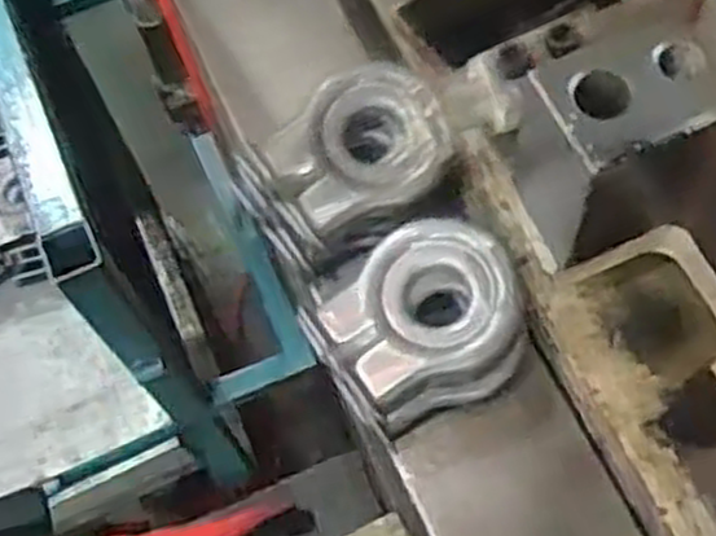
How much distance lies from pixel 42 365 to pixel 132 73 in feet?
3.016

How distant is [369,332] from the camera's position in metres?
0.582

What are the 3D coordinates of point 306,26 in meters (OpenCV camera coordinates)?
(-0.039, -0.181, 0.744)

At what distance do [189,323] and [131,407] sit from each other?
577 mm

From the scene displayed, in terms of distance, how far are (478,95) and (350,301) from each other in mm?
150

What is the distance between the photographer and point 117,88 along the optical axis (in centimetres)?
187.3

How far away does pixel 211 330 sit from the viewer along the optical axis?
169.3cm

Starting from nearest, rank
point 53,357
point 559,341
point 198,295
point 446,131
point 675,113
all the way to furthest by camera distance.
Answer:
point 675,113 → point 446,131 → point 559,341 → point 53,357 → point 198,295

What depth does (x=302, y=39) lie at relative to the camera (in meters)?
0.745

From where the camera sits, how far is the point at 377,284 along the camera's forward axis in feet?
1.972

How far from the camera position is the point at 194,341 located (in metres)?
1.603

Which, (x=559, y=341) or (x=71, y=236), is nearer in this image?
(x=559, y=341)

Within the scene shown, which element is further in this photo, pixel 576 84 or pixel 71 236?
pixel 71 236

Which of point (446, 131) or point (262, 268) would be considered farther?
point (262, 268)

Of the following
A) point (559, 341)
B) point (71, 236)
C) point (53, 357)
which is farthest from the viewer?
point (53, 357)

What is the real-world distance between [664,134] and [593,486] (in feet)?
0.826

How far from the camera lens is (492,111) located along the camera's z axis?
532mm

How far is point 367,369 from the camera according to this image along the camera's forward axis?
57.6 centimetres

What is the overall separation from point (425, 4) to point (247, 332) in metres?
1.089

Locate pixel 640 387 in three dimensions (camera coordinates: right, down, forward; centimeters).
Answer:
(16.3, 6.9, 58.3)

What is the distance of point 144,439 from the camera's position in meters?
1.038

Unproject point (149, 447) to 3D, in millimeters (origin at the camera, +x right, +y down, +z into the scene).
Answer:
(-216, 185, 1041)

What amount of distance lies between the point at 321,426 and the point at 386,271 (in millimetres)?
939
